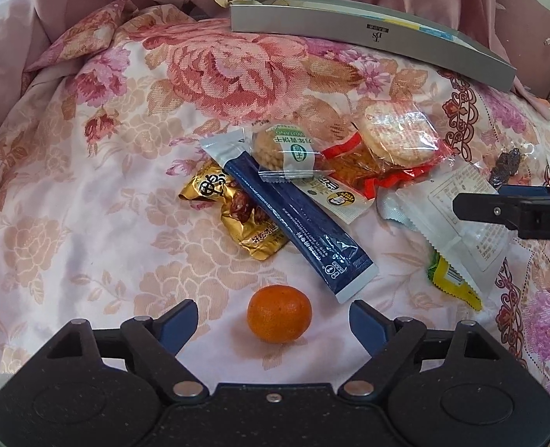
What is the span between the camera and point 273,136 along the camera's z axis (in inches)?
8.59

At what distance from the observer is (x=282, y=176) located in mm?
210

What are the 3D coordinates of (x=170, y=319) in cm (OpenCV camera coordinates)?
(-4.3, 3.9, 10.9)

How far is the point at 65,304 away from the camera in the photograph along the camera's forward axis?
163mm

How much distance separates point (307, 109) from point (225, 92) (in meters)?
0.085

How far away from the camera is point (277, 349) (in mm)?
161

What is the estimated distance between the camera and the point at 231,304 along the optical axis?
0.181 metres

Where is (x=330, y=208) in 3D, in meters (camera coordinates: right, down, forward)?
(0.039, -0.010, 0.205)

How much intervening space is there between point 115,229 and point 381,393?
0.206 meters

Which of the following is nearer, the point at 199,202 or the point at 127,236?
the point at 127,236

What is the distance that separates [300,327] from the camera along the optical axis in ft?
0.518

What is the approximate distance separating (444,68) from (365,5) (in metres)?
0.254

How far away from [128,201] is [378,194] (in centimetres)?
20.8

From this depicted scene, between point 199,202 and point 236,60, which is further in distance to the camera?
point 236,60

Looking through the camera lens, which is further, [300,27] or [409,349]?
[300,27]

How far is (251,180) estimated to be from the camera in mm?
217

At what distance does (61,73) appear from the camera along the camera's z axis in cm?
26.1

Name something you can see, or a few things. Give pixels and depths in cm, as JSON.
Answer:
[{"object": "dark blue stick pack", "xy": [293, 220], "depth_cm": 20.3}, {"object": "gold date packet", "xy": [240, 215], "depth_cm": 21.6}, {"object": "round rice cracker", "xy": [399, 138], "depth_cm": 22.8}, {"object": "small orange", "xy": [279, 312], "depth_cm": 15.5}, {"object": "green-labelled biscuit", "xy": [286, 151], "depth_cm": 21.1}, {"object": "yellow-green packet", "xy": [454, 278], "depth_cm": 18.8}]
